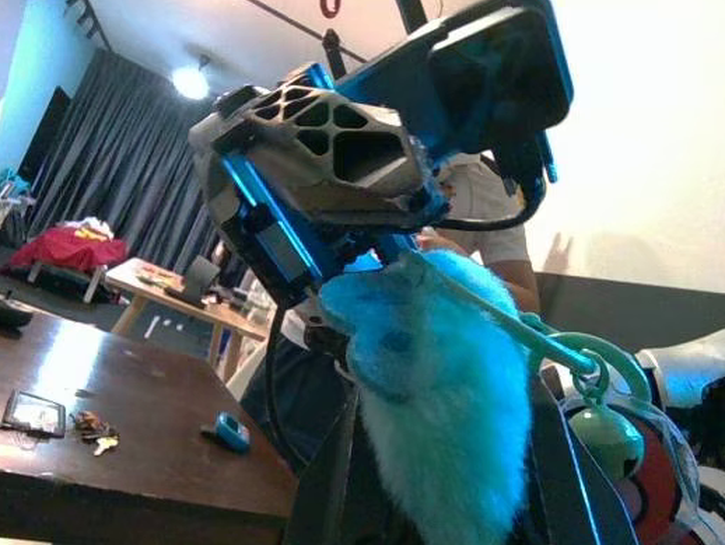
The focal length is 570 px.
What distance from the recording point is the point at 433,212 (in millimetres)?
97

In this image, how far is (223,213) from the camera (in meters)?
0.14

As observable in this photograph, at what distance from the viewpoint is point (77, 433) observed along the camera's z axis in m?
0.61

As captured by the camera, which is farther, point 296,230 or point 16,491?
point 16,491

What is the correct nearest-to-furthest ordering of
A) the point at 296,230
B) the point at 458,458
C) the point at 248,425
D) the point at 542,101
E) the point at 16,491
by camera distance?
1. the point at 458,458
2. the point at 296,230
3. the point at 542,101
4. the point at 16,491
5. the point at 248,425

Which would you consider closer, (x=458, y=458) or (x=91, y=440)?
(x=458, y=458)

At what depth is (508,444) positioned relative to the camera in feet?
0.23

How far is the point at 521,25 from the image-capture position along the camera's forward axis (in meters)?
0.17

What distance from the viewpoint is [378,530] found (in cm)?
6.6

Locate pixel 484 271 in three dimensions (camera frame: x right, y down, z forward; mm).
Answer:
(19, 0, 88)

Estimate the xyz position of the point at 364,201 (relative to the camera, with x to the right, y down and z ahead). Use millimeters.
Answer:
(0, -12, 98)

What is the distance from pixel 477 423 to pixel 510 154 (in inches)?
5.80

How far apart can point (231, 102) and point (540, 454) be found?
13.3 cm

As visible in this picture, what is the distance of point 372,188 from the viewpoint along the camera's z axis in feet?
0.32

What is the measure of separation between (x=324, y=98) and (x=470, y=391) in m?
0.07

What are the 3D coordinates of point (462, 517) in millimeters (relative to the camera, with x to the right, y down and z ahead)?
(11, 28, 65)

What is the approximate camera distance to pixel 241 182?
0.438ft

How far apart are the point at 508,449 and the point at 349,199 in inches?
1.96

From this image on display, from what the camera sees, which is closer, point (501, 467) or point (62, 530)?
point (501, 467)

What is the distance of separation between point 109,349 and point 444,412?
966mm

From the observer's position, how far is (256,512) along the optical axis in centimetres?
66.4

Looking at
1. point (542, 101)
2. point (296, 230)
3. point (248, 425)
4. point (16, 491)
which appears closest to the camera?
point (296, 230)

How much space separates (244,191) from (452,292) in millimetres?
71
